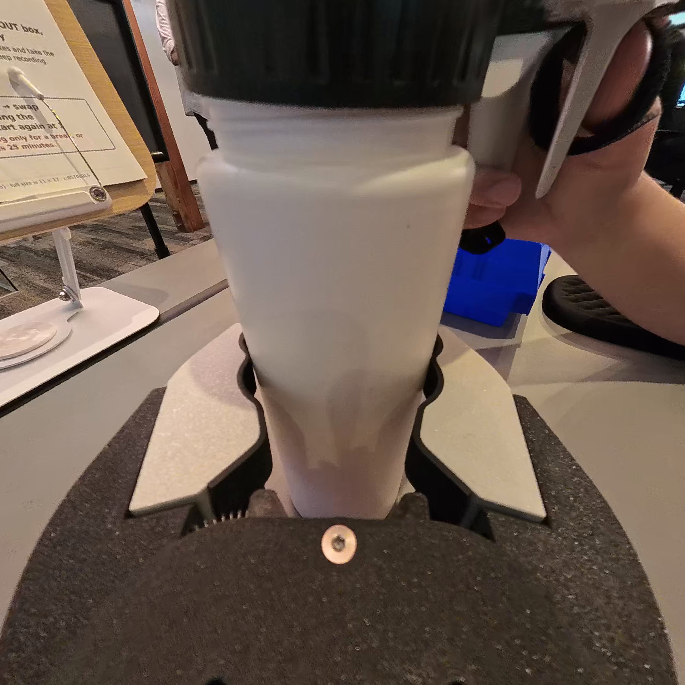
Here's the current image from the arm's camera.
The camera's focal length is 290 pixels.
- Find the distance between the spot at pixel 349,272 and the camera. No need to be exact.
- Approx. 6 cm
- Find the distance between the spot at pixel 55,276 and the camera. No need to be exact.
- Approx. 211 cm
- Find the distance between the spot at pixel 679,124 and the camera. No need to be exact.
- Approx. 146 cm
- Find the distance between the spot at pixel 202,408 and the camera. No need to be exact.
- Approx. 8 cm
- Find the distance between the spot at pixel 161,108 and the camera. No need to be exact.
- Approx. 227 cm
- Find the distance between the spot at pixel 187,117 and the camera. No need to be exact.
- Approx. 401 cm
